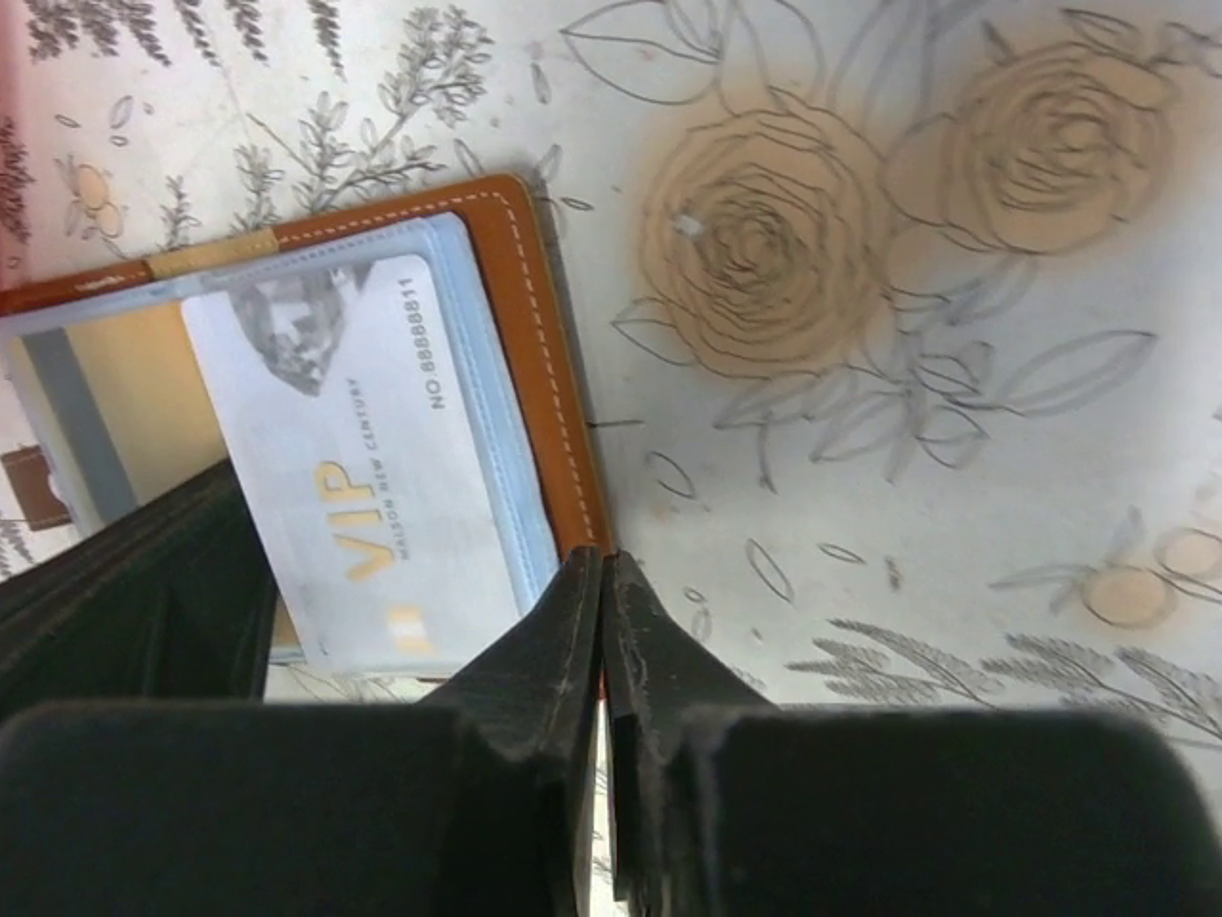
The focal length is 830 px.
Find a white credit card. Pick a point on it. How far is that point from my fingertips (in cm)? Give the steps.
Where the fingertips would meet: at (602, 569), depth ≈ 14.9 cm
White credit card: at (321, 344), depth ≈ 14.9 cm
Forward = object depth - fingertip depth = 14.9 - 14.9 = 0.0 cm
Right of the fingertips ≈ -5.1 cm
Down from the fingertips ≈ -4.0 cm
Total distance = √(forward² + right² + down²) = √(0.0² + (-5.1)² + (-4.0)²) = 6.5 cm
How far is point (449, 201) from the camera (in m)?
0.14
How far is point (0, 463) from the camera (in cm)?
24.2
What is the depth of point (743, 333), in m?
0.13
